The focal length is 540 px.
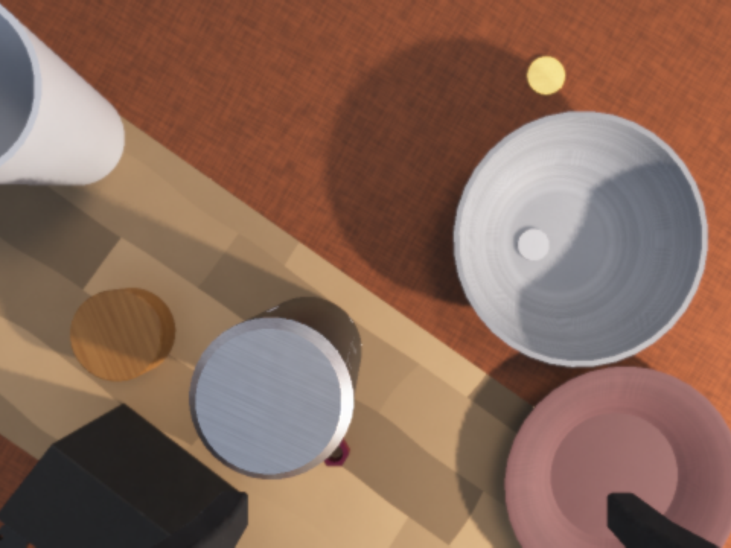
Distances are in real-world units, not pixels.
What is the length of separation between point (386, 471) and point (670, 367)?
7.51 inches

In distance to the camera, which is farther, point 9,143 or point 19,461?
point 19,461

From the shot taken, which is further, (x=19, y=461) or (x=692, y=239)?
(x=19, y=461)

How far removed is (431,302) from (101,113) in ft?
0.710

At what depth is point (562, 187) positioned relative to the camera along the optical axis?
1.069 feet

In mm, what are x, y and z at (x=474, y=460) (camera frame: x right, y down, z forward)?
(69, 117, 336)

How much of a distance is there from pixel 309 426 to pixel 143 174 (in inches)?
8.12

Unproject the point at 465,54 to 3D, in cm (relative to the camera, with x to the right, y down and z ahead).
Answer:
(6.2, -13.5, 32.9)

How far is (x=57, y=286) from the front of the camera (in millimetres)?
339

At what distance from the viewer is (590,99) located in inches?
12.91

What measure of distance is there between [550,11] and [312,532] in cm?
35.6

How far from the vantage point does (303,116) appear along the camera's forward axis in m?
0.333

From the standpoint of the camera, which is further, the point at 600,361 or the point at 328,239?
the point at 328,239

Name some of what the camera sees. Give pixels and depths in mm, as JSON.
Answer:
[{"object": "box", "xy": [111, 487], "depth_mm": 267}, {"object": "bowl", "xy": [594, 232], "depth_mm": 326}, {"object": "nut", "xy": [340, 458], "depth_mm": 331}, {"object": "plate", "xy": [622, 452], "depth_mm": 329}, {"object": "coin", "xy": [533, 244], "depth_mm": 326}, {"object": "cylinder", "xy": [122, 334], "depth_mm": 317}]

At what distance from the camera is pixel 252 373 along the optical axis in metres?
0.214

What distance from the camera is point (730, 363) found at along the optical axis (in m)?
0.331

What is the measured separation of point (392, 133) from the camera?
33.2 cm

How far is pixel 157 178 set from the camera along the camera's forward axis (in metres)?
0.335
